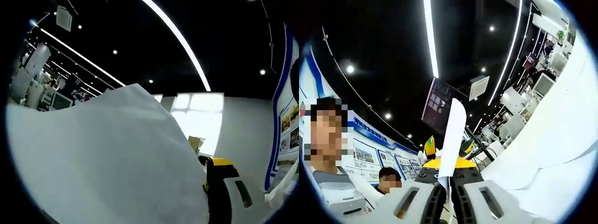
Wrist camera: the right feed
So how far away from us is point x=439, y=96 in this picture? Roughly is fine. approx. 0.9 meters
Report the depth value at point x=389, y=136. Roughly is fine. approx. 2.7 meters
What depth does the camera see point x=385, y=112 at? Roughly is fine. approx. 2.4 meters
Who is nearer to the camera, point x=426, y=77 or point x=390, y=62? point x=390, y=62
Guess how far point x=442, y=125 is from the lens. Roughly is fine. approx. 1.1 meters
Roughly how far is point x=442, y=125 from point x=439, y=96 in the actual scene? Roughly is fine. approx. 0.3 meters
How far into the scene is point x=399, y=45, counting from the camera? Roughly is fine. approx. 1.5 meters
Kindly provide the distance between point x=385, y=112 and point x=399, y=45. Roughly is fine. approx. 1.9 meters
